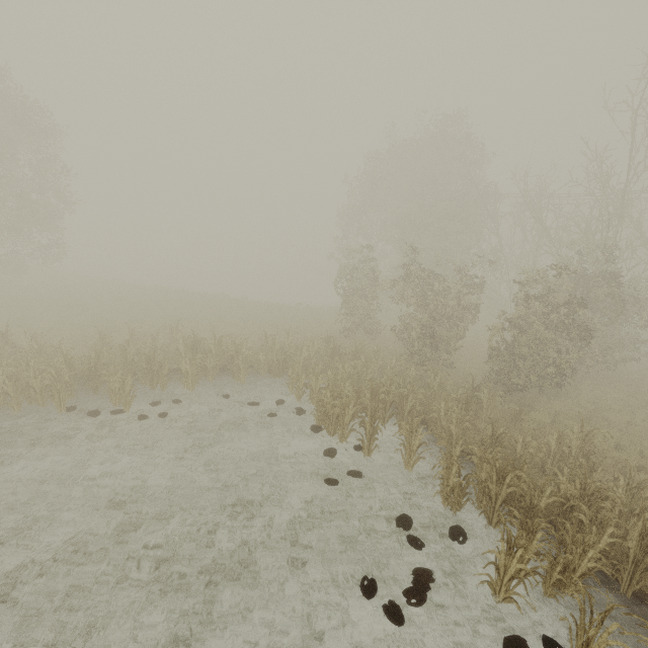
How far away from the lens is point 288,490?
866 centimetres

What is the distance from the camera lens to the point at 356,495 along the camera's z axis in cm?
870

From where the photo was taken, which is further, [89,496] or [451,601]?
[89,496]

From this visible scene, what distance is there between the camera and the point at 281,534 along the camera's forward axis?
7410mm

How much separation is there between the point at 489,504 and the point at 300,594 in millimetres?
4787

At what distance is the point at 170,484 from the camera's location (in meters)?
8.47

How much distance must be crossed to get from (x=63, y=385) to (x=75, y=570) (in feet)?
20.8

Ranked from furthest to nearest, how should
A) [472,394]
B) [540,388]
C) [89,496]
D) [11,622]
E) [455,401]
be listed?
1. [540,388]
2. [472,394]
3. [455,401]
4. [89,496]
5. [11,622]

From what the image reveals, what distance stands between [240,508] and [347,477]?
305cm

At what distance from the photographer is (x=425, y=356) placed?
14.8 meters

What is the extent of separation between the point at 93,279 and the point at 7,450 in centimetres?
2798

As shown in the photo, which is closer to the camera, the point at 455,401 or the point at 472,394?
the point at 455,401

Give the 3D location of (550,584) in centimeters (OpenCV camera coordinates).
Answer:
(435, 501, 622)

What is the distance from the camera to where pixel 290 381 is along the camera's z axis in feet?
44.0

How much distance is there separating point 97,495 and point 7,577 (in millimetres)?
2009

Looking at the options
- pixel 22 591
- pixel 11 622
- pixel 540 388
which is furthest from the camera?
pixel 540 388

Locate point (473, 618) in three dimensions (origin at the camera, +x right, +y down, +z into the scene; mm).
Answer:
(2794, 5504, 6062)

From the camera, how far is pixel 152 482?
8469 millimetres

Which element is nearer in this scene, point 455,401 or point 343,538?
point 343,538

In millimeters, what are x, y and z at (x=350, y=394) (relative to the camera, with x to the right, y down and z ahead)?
(869, 2279, 10492)

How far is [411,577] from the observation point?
22.0 ft
